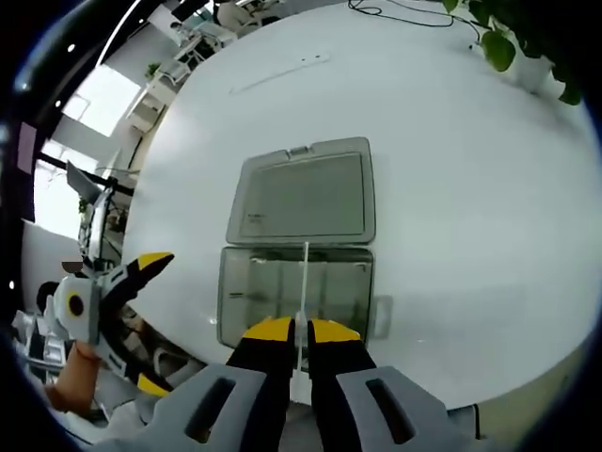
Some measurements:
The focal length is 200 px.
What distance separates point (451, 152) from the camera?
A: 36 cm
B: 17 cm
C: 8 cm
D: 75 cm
B
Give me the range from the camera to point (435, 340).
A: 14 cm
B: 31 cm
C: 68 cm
A
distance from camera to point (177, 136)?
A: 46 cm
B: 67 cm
A
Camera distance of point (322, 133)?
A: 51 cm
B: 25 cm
B
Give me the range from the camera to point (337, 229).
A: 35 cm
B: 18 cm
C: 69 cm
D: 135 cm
B
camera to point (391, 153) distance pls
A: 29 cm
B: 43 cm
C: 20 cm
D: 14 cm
C
